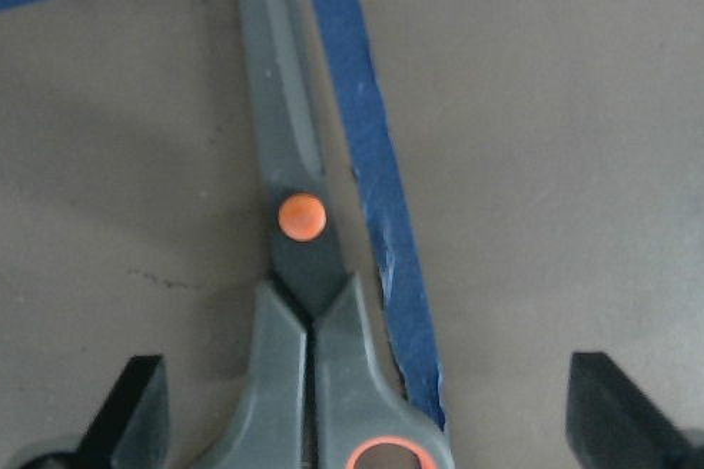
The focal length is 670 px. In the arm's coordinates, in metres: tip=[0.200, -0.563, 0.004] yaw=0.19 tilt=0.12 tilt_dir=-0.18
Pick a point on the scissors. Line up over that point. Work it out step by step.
Scissors: at (304, 278)
Going straight down, the gripper lands at: (367, 366)
Gap right in the image: about -0.015 m
Gap up in the image: about 0.022 m
Image right, in the arm's axes = (cos(yaw), sin(yaw)) = (cos(0.19), sin(0.19)) = (0.982, 0.189)
Image up, in the arm's axes = (-sin(yaw), cos(yaw)) = (-0.189, 0.982)
Move = gap right * image right + gap up * image up = -0.015 * (0.982, 0.189) + 0.022 * (-0.189, 0.982) = (-0.019, 0.019) m
New position = tip + move = (0.200, -0.563) + (-0.019, 0.019) = (0.181, -0.544) m
Distance to move = sqrt((-0.019)^2 + 0.019^2) = 0.027 m
Lined up already (within 0.02 m)? 0.027 >= 0.02, so no
